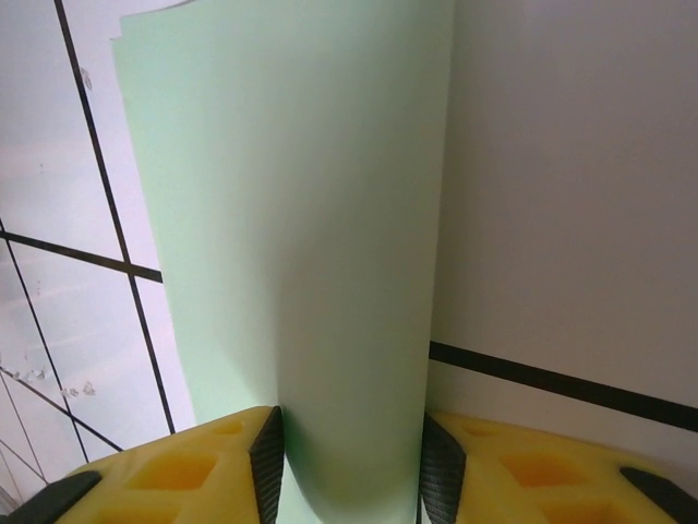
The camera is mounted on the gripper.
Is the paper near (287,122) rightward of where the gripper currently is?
No.
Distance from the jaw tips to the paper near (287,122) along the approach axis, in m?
0.005 m.
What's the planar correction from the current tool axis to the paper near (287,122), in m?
Left 0.012 m; up 0.062 m.
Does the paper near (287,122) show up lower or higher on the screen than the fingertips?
Higher.
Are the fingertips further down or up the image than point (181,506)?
Up.
